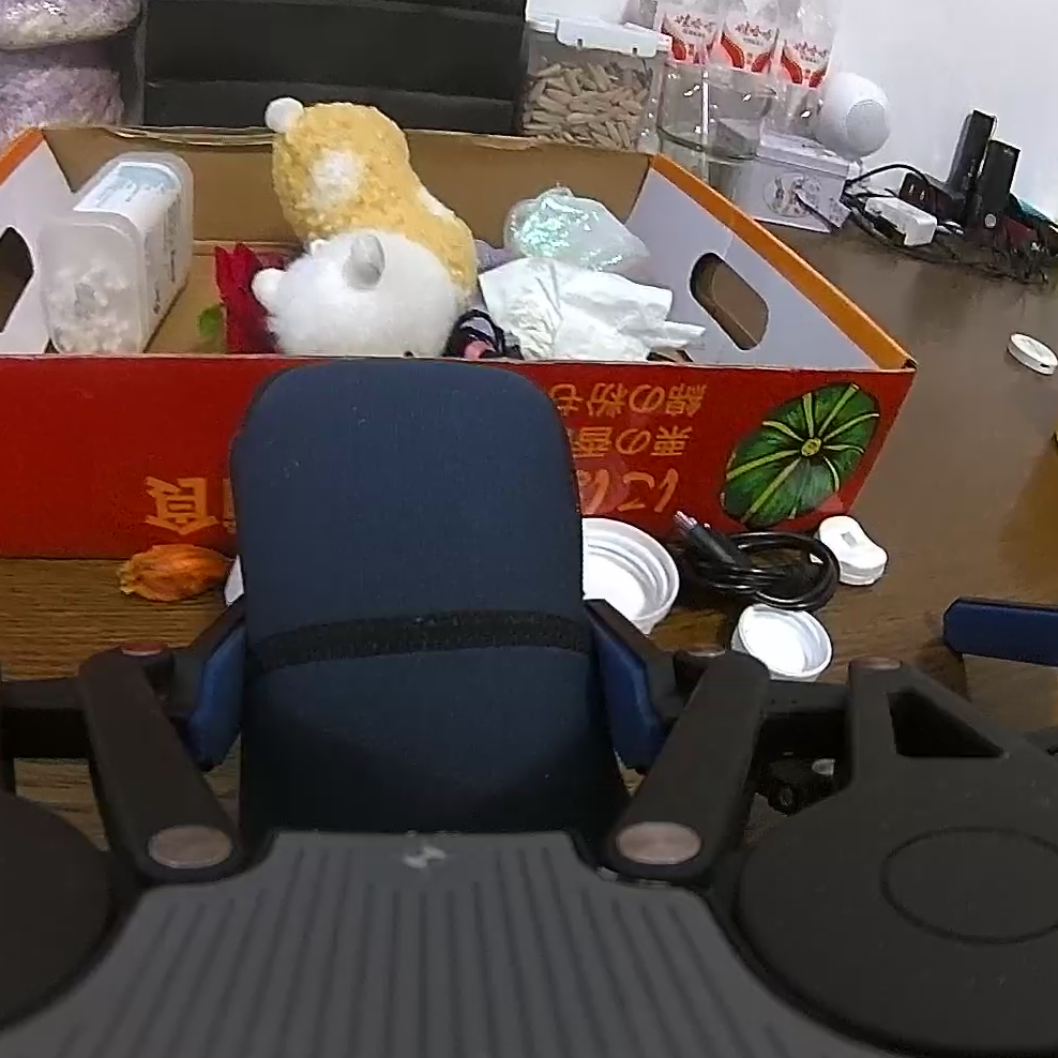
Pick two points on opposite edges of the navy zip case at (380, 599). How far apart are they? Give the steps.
Actual size ≈ 5.8 cm
Edge pixels: (236, 605), (581, 591)
Size in pixels = √((581 - 236)² + (605 - 591)²) = 345 px
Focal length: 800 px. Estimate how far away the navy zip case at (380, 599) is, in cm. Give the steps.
Depth = focal length × actual size / size in pixels = 800 × 5.8 / 345 = 13.4 cm
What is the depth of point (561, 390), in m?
0.204
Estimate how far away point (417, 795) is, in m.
0.110
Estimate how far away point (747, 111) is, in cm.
59.1
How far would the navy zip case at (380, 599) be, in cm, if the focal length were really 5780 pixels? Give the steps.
Depth = focal length × actual size / size in pixels = 5780 × 5.8 / 345 = 97.2 cm
